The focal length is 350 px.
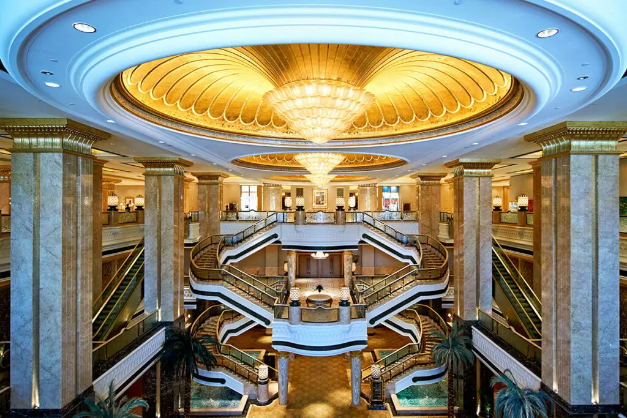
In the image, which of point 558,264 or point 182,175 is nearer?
point 558,264

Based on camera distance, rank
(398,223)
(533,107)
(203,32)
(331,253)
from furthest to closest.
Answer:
(331,253) > (398,223) > (533,107) > (203,32)

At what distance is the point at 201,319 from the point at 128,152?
880cm

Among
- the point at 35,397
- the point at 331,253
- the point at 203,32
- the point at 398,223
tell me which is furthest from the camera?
the point at 331,253

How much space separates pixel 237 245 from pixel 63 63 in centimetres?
1314

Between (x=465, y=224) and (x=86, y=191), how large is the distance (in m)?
10.6

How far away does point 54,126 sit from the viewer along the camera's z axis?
6414 millimetres

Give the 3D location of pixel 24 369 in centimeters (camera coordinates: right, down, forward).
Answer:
(-535, 298, 648)

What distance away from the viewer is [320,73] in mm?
6254

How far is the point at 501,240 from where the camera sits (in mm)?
15812

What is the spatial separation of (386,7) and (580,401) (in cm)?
781

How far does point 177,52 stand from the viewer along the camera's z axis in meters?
3.72

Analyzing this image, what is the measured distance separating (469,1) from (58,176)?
709cm

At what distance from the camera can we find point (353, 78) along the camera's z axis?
633cm

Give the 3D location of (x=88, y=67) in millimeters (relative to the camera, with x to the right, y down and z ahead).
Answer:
(-2594, -1631, 4039)

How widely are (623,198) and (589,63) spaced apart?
12.6m

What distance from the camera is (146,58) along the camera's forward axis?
152 inches

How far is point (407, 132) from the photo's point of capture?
9367 mm

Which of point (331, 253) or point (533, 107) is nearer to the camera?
point (533, 107)

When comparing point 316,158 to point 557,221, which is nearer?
point 557,221

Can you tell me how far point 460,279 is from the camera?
11.9 m

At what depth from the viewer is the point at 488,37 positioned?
3475mm

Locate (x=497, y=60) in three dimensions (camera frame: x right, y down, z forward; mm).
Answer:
(2019, -1626, 3844)
